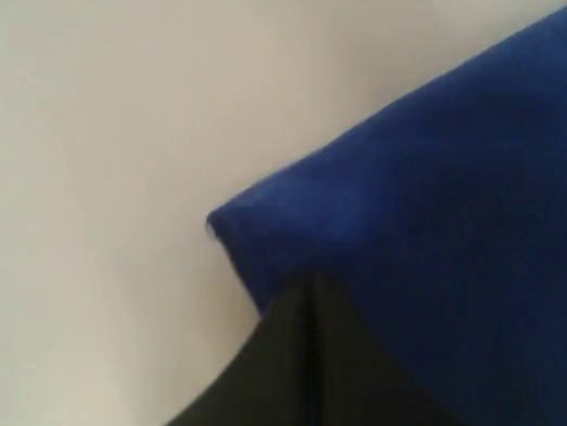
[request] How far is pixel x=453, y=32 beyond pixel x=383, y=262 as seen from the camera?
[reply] 0.028 meters
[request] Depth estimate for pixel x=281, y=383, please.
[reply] 0.077 meters
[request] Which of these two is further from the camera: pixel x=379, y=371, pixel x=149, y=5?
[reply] pixel x=149, y=5
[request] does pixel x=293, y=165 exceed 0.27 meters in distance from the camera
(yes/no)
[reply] no
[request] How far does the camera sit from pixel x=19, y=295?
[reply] 0.173 meters
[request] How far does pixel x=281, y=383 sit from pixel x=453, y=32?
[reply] 0.156 meters
